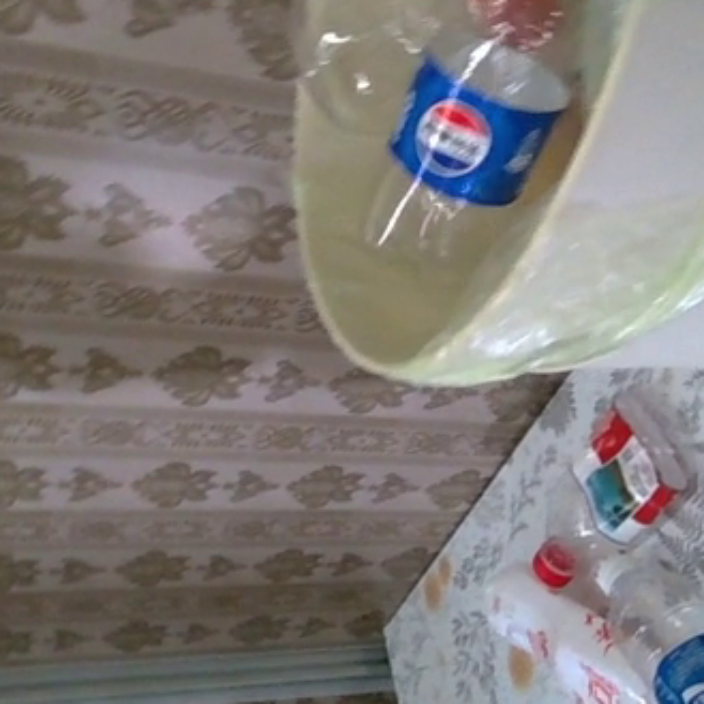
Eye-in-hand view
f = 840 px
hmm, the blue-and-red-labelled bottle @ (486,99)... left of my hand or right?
right
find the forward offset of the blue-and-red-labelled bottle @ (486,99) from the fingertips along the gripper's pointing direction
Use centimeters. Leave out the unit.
21.2
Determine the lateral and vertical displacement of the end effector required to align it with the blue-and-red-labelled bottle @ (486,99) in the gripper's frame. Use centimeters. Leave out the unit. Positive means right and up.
4.0, 2.0
